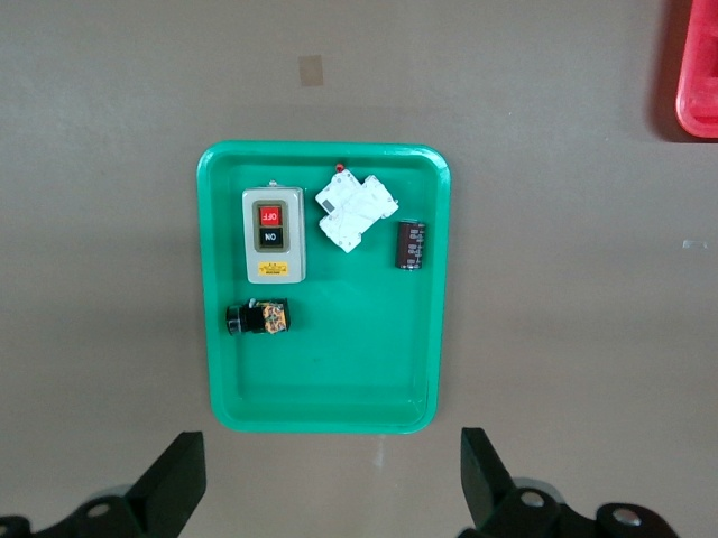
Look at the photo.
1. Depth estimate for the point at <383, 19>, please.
439mm
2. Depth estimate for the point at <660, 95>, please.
460mm
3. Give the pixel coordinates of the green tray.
<336, 369>
